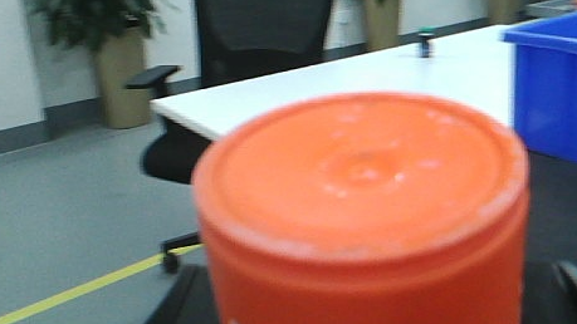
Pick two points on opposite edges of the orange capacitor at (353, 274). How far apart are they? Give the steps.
Actual size ~ 4.1 cm
Edges: (210, 274), (522, 274)
Size in the image = 522 - 210 = 312 px
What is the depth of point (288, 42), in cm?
208.3
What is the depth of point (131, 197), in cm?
277.5
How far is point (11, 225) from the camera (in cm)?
258.0
